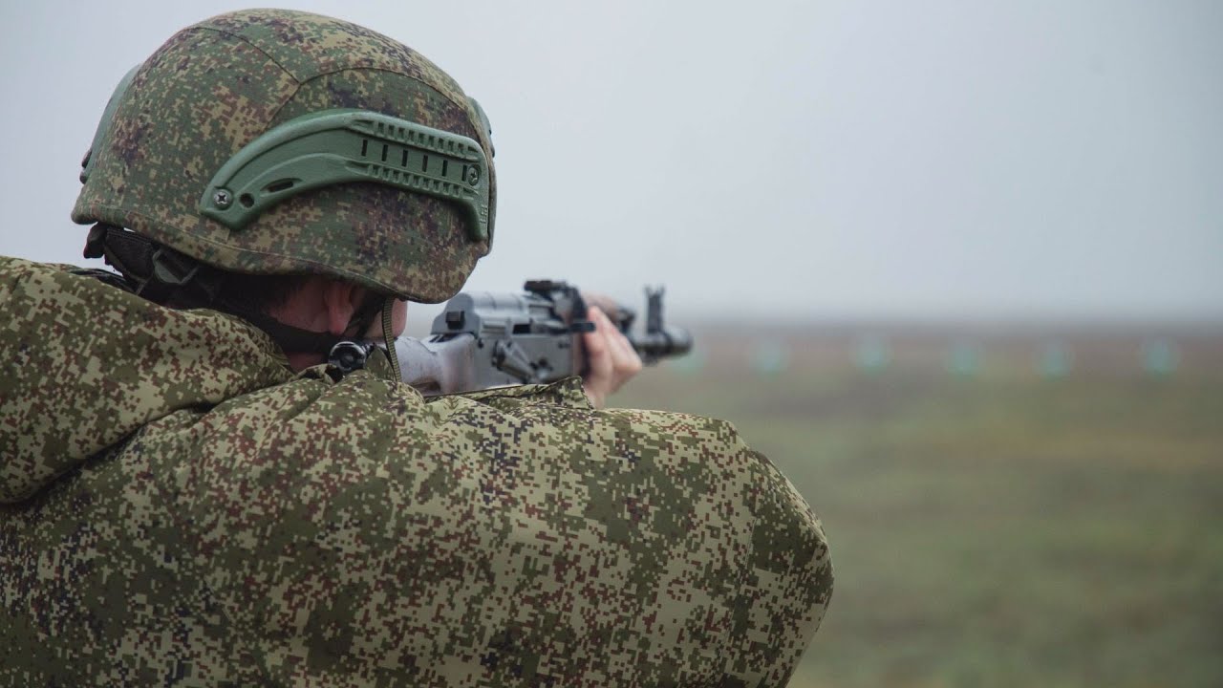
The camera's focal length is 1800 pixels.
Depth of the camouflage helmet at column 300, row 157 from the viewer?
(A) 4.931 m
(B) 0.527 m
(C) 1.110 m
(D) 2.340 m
(C) 1.110 m

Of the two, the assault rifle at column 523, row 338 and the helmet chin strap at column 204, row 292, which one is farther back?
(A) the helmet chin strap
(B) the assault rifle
(B) the assault rifle

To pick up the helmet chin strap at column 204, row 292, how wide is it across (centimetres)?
2.2 cm

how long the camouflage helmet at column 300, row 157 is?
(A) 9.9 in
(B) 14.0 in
(A) 9.9 in

